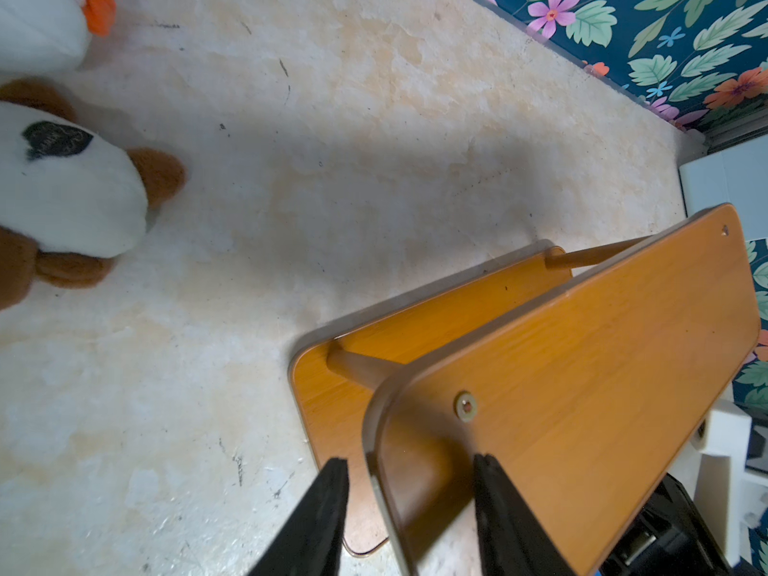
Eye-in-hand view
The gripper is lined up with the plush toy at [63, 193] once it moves 6 inches left and 2 inches up.
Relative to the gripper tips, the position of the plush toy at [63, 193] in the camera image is higher.
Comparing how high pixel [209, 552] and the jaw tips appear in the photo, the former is lower.
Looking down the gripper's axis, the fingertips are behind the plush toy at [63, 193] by 3 inches.
